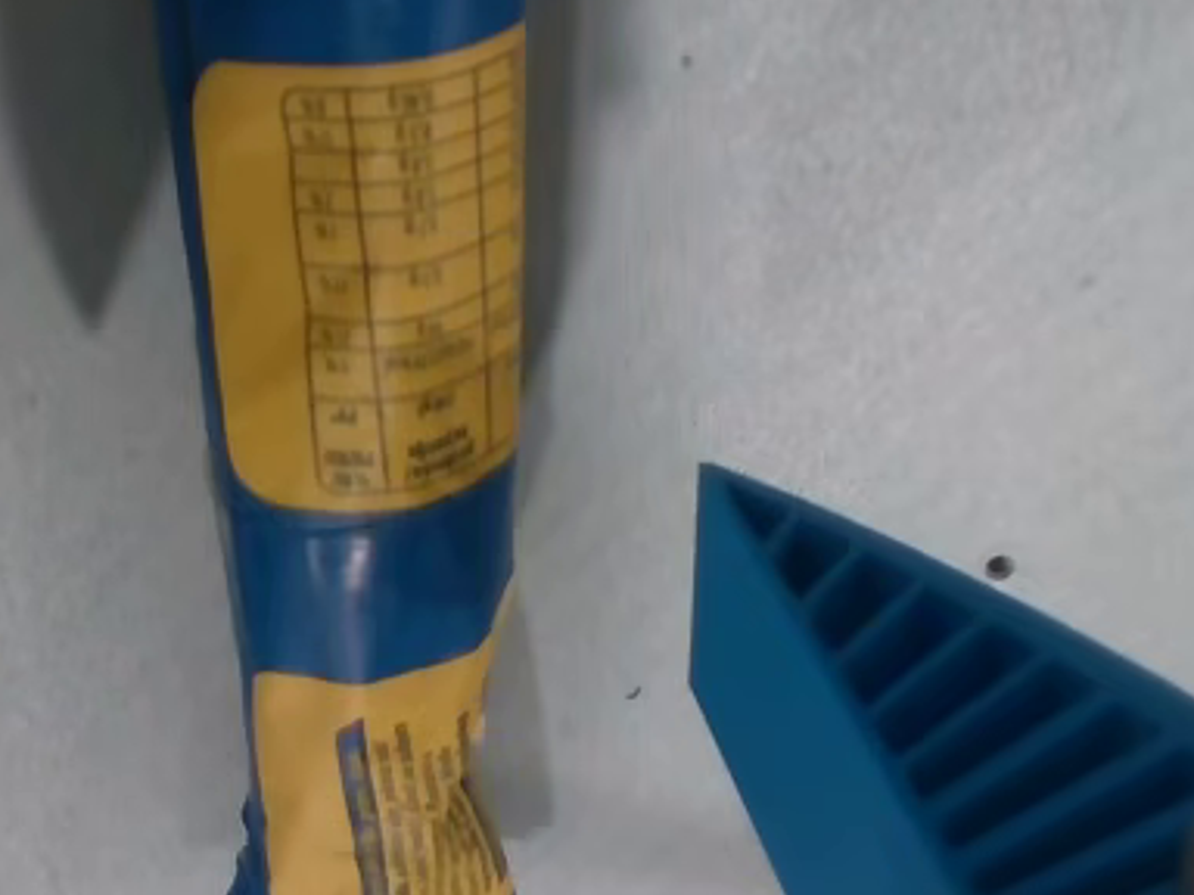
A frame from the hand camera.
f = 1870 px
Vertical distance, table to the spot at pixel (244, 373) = 0.03 m
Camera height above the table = 0.21 m
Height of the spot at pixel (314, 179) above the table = 0.03 m
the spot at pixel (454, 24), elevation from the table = 0.03 m
